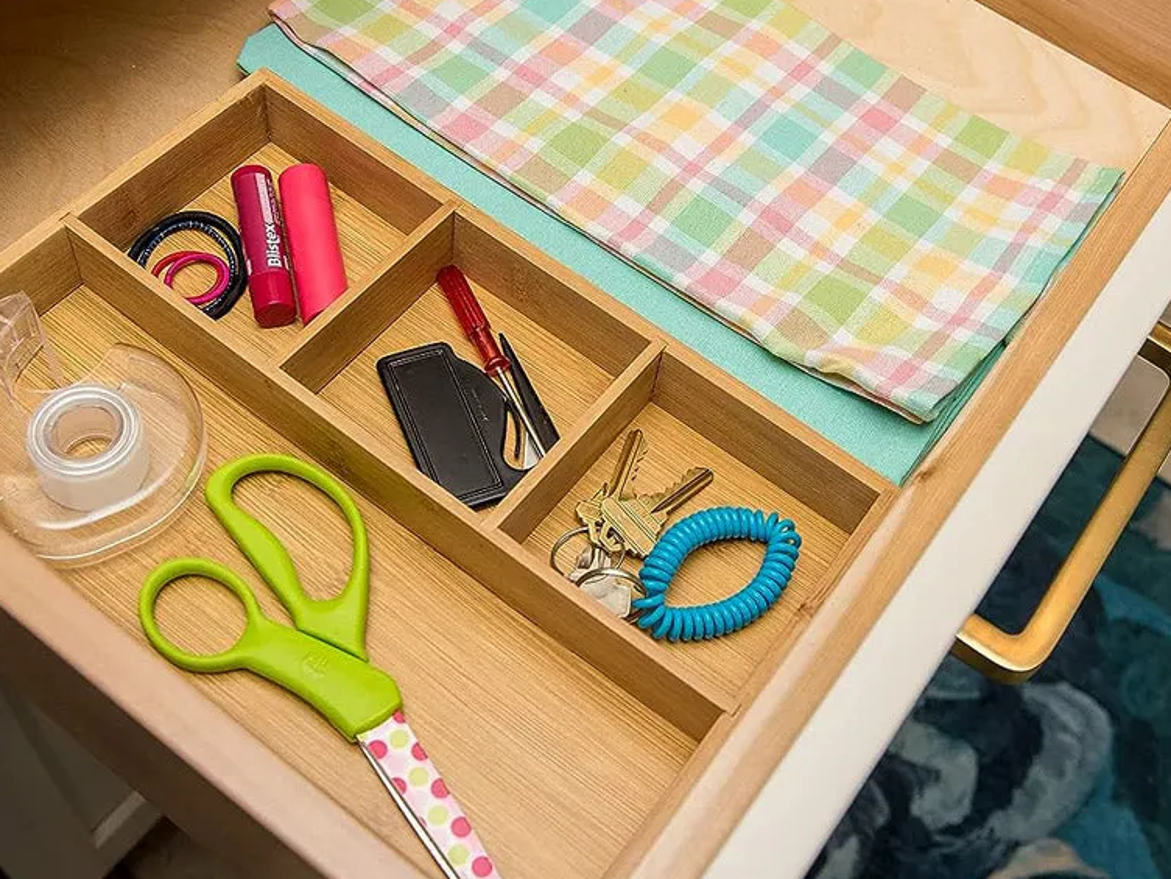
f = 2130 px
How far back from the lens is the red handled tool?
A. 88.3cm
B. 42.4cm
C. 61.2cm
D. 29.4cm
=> A
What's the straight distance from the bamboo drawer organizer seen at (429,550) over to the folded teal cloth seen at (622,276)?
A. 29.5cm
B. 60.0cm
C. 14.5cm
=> C
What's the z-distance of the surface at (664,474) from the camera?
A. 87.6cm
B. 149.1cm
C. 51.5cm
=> A
